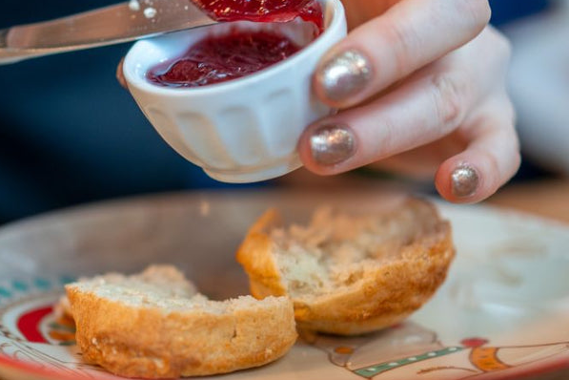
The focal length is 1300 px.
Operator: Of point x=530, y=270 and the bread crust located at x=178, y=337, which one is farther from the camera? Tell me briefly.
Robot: Point x=530, y=270 is further.
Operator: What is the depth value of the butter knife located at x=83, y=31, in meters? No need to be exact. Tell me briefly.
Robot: Maybe 0.42 m.
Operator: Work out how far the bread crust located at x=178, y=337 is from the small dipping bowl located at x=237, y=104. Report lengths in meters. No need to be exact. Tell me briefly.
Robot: Around 0.07 m, point to point.
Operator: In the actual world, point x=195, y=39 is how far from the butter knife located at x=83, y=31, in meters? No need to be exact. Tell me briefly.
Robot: ~0.04 m
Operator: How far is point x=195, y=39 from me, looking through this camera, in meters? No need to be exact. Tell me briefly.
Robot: Around 0.43 m.
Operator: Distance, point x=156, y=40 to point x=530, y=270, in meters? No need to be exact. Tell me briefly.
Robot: 0.17 m or so.
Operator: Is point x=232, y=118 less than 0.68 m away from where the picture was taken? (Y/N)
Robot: Y
